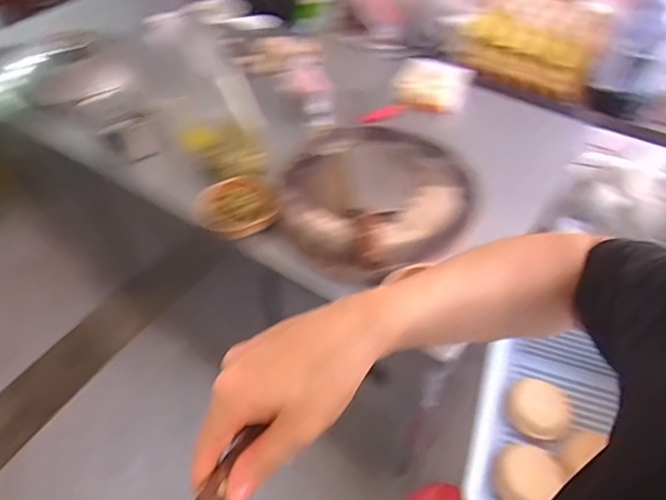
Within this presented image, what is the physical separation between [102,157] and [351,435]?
2.917 feet

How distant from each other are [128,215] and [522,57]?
1.09 meters

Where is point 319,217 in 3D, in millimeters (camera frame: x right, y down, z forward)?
(-22, -51, 800)

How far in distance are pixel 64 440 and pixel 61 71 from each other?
956mm

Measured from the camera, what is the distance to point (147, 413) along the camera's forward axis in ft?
4.72

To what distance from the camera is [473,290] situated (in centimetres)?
30.0

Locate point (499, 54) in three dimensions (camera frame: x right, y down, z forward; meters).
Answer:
(0.396, -0.465, 1.212)

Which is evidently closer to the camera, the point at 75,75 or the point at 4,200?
the point at 75,75

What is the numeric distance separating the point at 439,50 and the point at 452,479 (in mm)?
1057

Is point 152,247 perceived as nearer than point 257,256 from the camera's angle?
No

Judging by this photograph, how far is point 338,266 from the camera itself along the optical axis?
800 mm

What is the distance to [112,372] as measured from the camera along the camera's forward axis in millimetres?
1428

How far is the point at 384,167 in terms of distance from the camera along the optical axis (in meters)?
0.92

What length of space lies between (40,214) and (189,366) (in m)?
0.61

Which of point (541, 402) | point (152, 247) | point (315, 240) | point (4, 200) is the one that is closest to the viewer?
point (315, 240)

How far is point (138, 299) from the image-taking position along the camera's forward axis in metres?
1.51

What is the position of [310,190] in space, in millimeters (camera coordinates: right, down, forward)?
(-38, -101, 865)

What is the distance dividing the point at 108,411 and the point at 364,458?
0.72 m

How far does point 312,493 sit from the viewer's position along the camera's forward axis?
4.583 ft

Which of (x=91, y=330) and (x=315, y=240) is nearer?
(x=315, y=240)

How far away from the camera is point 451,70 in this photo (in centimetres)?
106.0

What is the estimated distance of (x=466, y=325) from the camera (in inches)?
12.34

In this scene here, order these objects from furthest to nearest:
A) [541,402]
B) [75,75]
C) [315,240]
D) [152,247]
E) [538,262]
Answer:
[152,247]
[75,75]
[541,402]
[315,240]
[538,262]
